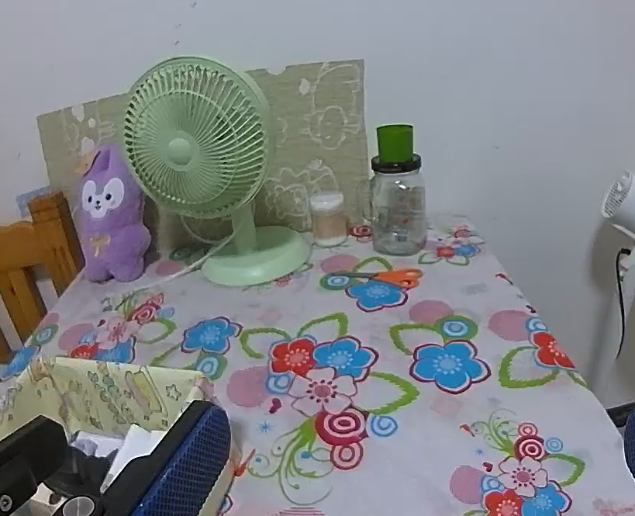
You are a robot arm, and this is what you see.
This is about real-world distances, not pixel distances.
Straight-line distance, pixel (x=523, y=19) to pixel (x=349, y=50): 29.6 cm.
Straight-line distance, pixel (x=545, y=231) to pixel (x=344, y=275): 43.5 cm.
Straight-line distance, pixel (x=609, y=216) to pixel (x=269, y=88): 60.1 cm.
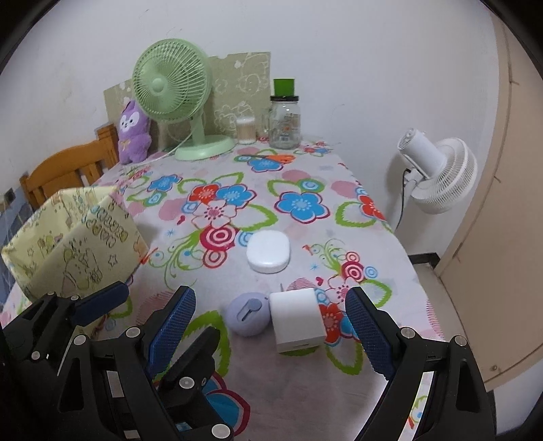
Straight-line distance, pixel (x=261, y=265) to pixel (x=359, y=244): 12.5 cm.
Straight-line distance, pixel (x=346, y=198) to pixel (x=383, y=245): 11.0 cm.
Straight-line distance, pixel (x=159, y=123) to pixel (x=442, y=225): 138.9 cm.
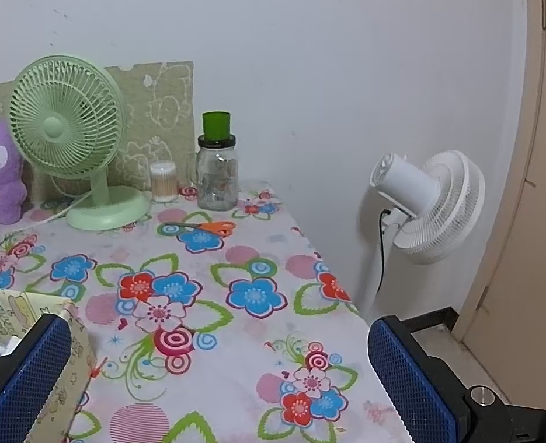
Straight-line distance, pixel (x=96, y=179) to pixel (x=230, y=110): 32.3 cm.
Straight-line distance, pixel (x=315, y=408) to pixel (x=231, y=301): 19.1 cm.
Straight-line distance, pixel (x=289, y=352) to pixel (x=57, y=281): 35.0 cm.
